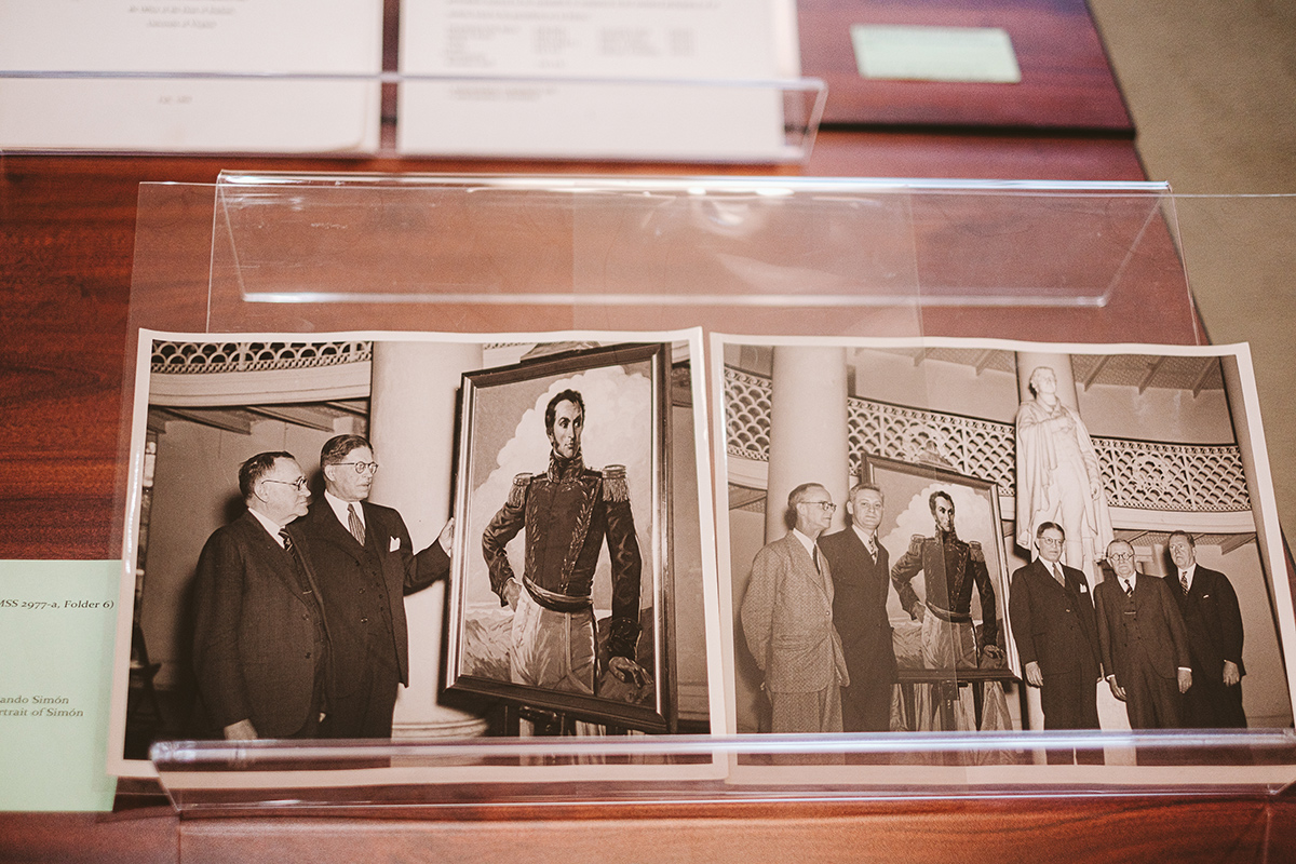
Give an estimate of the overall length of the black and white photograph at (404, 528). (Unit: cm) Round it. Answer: 25 centimetres
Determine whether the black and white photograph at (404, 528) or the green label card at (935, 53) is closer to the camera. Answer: the black and white photograph
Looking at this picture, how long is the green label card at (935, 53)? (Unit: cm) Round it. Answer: 10 centimetres
